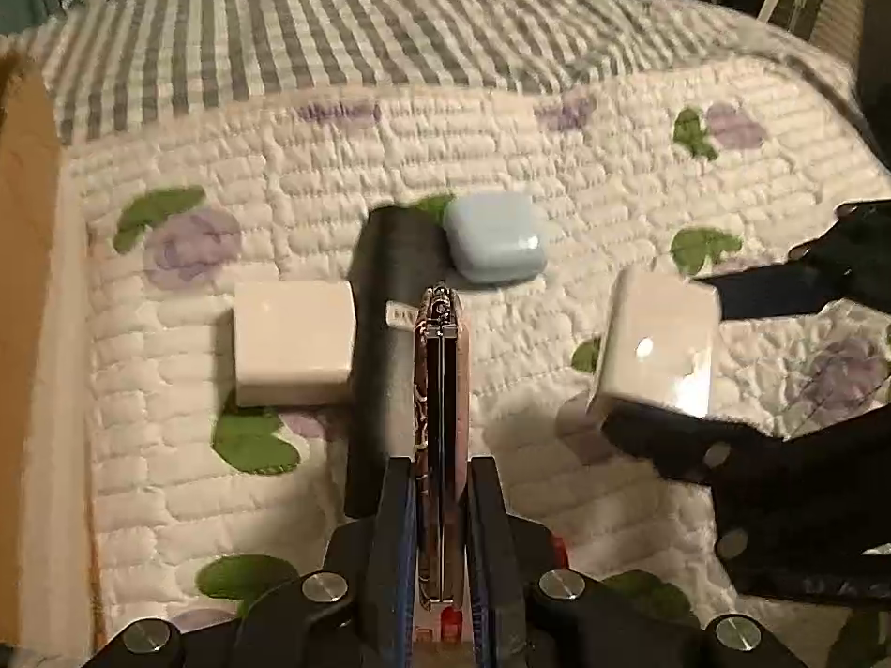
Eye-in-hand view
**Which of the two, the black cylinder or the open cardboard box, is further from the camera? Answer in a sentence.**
Between the black cylinder and the open cardboard box, the greater distance from the camera belongs to the black cylinder.

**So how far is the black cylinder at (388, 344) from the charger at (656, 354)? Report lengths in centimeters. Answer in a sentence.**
A string stretched from the black cylinder to the charger would measure 11 centimetres.

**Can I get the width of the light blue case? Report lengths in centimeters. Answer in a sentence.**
Width-wise, the light blue case comes in at 5 centimetres.

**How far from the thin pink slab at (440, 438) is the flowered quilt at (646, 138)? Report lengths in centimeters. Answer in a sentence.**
A straight line from the flowered quilt to the thin pink slab would be 29 centimetres long.

